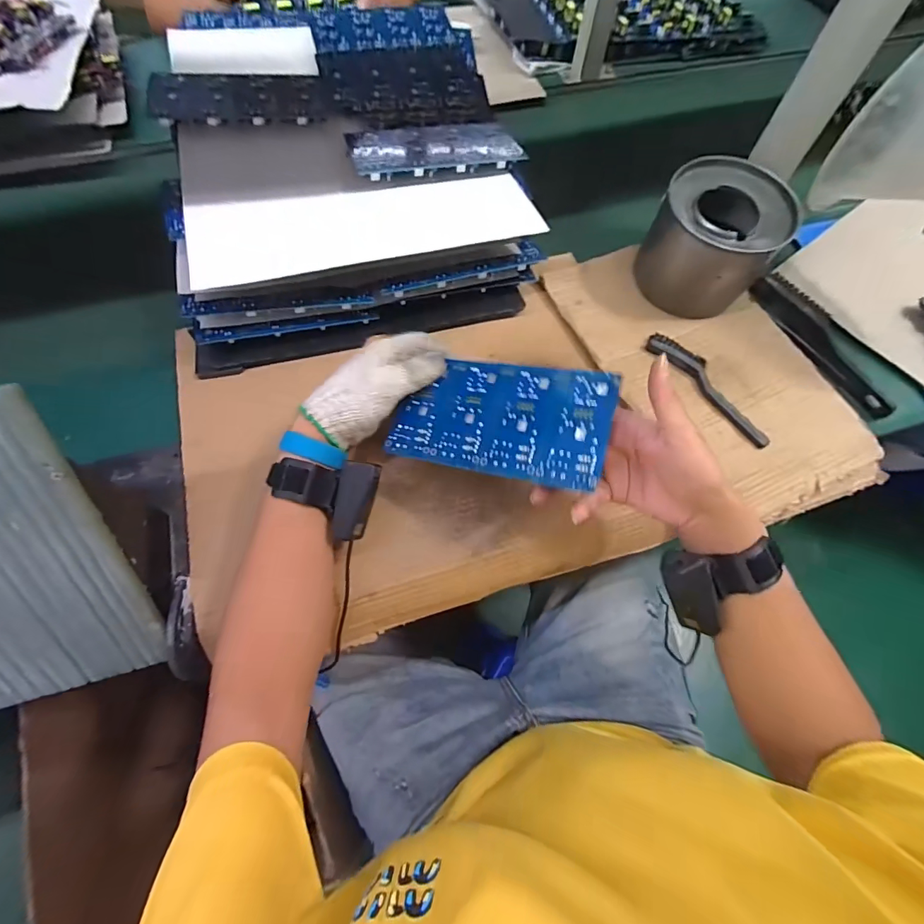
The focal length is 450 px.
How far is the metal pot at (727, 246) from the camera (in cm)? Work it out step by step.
Edges: (750, 161), (672, 315)
Real size parallel to the image plane ~ 20.7 cm
Size in the image = sqrt((750 - 672)**2 + (315 - 161)**2) = 173 px
Distance from the camera = focal length * real size / size in the image = 450 * 20.7 / 173 = 53.8 cm
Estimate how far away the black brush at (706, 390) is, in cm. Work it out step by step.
Edges: (650, 335), (769, 441)
Real size parallel to the image plane ~ 18.3 cm
Size in the image = sqrt((769 - 650)**2 + (441 - 335)**2) = 159 px
Distance from the camera = focal length * real size / size in the image = 450 * 18.3 / 159 = 51.8 cm
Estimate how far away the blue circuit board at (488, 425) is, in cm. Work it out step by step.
Edges: (397, 405), (607, 450)
Real size parallel to the image plane ~ 18.6 cm
Size in the image = sqrt((607 - 397)**2 + (450 - 405)**2) = 215 px
Distance from the camera = focal length * real size / size in the image = 450 * 18.6 / 215 = 38.9 cm
